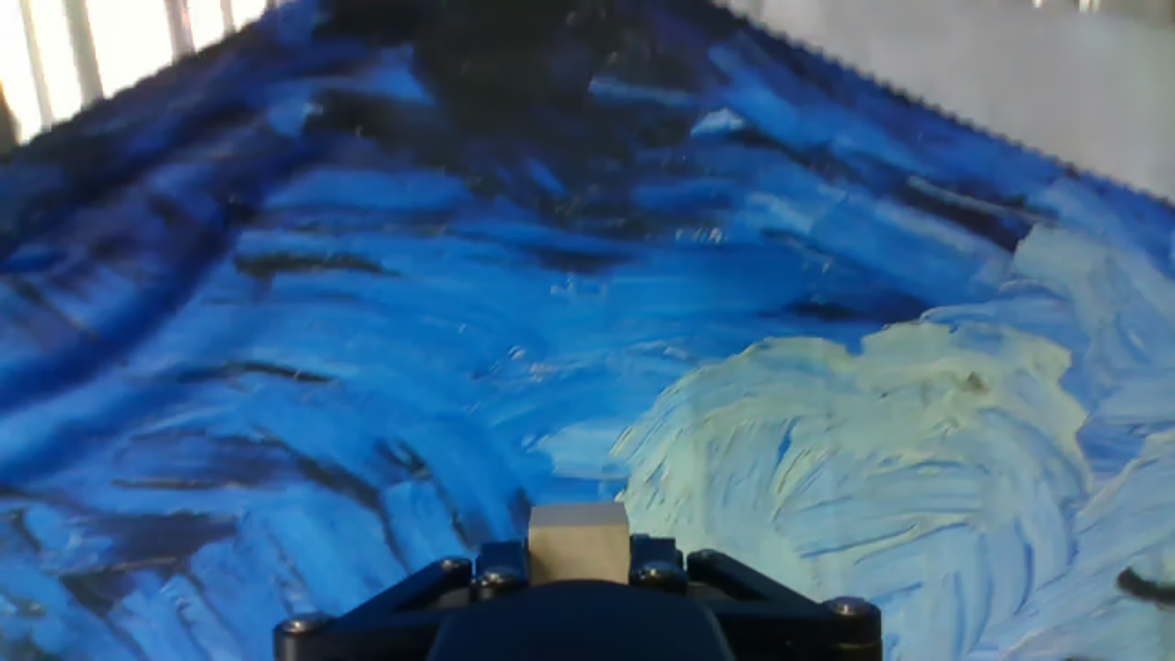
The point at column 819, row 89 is 0.0 cm above the tabletop.
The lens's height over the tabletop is 34.2 cm.
